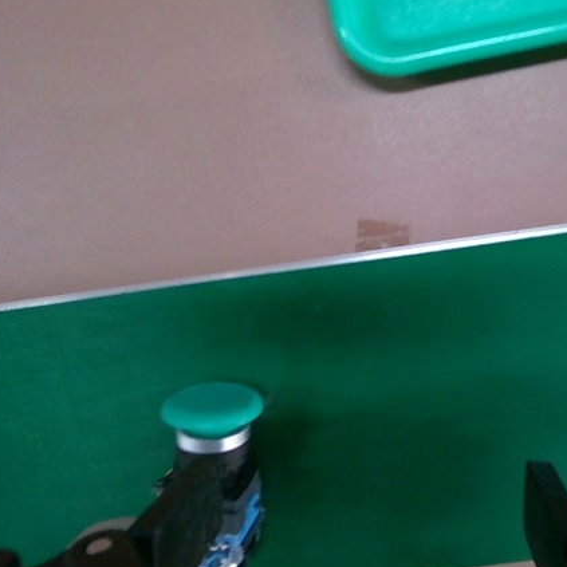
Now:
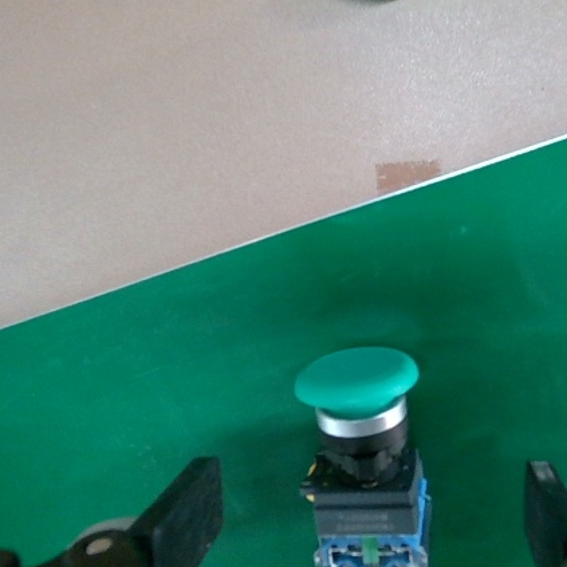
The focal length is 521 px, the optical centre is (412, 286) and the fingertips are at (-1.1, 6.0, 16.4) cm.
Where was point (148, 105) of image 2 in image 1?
[174, 134]
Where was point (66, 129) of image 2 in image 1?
[100, 139]
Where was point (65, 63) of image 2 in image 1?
[112, 86]
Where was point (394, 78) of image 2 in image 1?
[386, 153]
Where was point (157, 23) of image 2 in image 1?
[197, 70]
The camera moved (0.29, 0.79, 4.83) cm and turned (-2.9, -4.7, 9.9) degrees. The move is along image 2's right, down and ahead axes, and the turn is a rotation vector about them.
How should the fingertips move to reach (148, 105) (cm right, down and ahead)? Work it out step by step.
Same point in image 1: (174, 134)
Lens distortion: small
With the camera's turn undone = (174, 134) rotated by (2.9, 4.7, -9.9) degrees = (197, 150)
Disparity in x = 197 - 148 = 49 px
Pixels from centre = 197 - 412 = -215 px
Depth = (focal length * move right - pixels from centre * move ahead) / disparity = (521 * 0.29 - (-215) * 4.83) / 49 = (151.09 - (-1038.45)) / 49 = 1189.54 / 49 = 24.3 cm
Right of the camera ≈ -12.5 cm
Down from the camera ≈ -8.6 cm
From the fingertips = (right, down, depth) - fingertips = (-12.5, -8.6, 24.3) - (-1.1, 6.0, 16.4) = (-11.4, -14.6, 7.9) cm
Between the fingers? no
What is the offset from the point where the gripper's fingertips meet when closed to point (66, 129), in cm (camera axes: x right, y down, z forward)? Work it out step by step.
Same point in image 1: (100, 139)
Lens distortion: small
With the camera's turn undone = (100, 139) rotated by (2.9, 4.7, -9.9) degrees = (130, 168)
Disparity in x = 130 - 66 = 64 px
Pixels from centre = 130 - 412 = -282 px
Depth = (focal length * move right - pixels from centre * move ahead) / disparity = (521 * 0.29 - (-282) * 4.83) / 64 = (151.09 - (-1362.06)) / 64 = 1513.15 / 64 = 23.6 cm
Right of the camera ≈ -15.9 cm
Down from the camera ≈ -7.2 cm
From the fingertips = (right, down, depth) - fingertips = (-15.9, -7.2, 23.6) - (-1.1, 6.0, 16.4) = (-14.8, -13.2, 7.2) cm
Between the fingers? no
